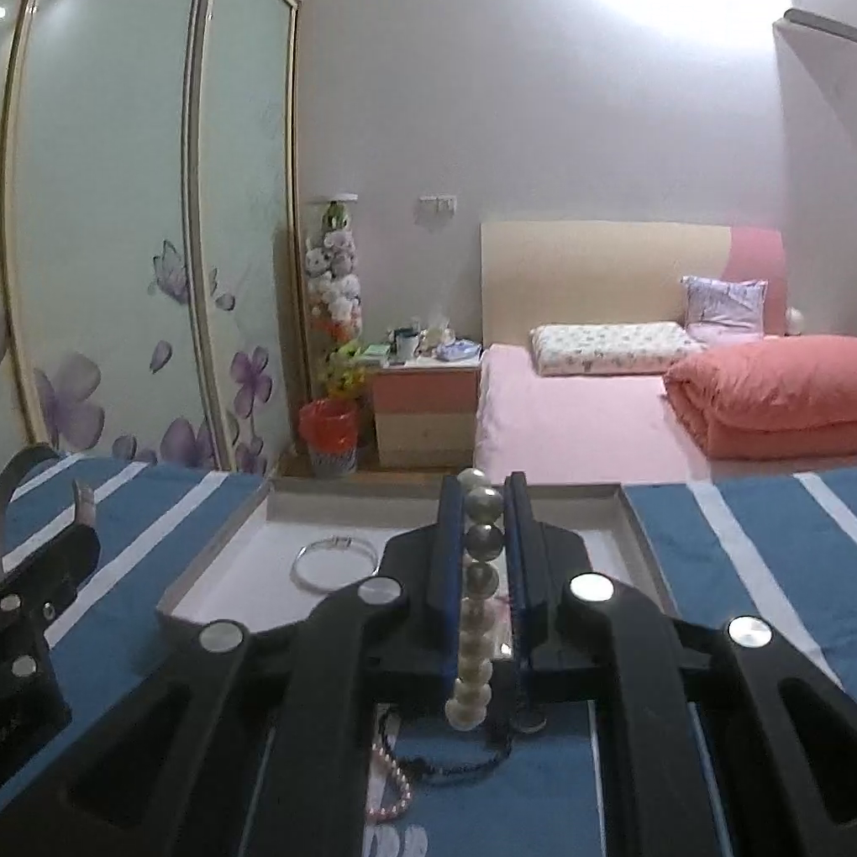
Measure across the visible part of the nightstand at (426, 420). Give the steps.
Physical size ≈ 47.3 cm
Edge pixels: (424, 357), (428, 466)
Apparent size = sqrt((428 - 424)^2 + (466 - 357)^2) = 109 px
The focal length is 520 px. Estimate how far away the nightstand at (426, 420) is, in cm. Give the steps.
Distance = focal length * physical size / apparent size = 520 * 47.3 / 109 = 225.7 cm
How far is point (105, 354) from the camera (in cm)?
107.9
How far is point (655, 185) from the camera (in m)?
2.223
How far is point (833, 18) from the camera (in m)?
1.806
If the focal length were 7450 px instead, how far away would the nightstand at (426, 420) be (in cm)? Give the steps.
Distance = focal length * physical size / apparent size = 7450 * 47.3 / 109 = 3232.9 cm
